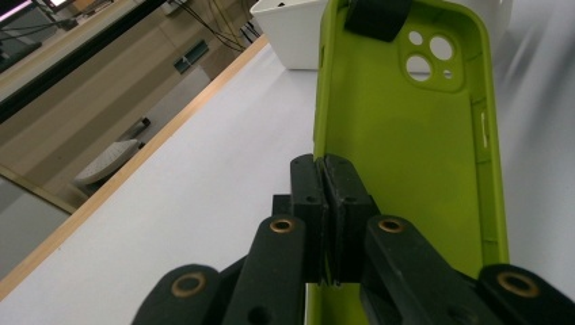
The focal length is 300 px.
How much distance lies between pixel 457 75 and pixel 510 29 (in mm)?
211

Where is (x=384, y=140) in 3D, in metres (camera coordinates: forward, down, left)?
(0.134, -0.010, -0.044)

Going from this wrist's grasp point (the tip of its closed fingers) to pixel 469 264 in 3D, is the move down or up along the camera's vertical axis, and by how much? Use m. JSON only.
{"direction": "down", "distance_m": 0.034}

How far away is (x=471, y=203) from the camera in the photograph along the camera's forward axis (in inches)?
5.01

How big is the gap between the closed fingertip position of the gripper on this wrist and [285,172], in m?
0.183

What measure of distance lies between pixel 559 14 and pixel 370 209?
0.343 metres

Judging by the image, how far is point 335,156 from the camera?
103 millimetres

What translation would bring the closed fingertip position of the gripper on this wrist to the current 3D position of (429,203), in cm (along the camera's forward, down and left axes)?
(1.2, 1.0, -5.1)

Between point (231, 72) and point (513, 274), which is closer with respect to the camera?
point (513, 274)

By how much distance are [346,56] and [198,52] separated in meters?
1.545

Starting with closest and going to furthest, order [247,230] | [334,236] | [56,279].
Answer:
[334,236] → [247,230] → [56,279]

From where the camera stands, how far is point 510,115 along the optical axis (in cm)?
22.8

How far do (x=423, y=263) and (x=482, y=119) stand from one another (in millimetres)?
111

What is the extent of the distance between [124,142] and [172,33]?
829 mm

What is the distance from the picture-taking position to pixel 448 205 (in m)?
0.126

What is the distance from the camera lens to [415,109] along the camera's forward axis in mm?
143

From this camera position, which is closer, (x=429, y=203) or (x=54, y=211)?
(x=429, y=203)

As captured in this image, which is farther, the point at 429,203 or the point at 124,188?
the point at 124,188

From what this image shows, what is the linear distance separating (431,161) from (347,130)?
0.041 meters

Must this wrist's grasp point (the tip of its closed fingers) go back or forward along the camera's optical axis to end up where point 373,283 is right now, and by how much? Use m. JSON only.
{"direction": "back", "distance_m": 0.043}

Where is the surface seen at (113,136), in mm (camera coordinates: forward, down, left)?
(1367, -124, 817)

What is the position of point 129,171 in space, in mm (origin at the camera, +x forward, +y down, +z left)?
(489, 15, 264)

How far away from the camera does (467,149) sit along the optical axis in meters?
0.138

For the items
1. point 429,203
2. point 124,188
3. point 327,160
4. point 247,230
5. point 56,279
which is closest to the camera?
point 327,160

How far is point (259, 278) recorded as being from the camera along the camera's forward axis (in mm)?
55

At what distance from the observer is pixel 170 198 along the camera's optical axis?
352mm

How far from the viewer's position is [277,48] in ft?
1.311
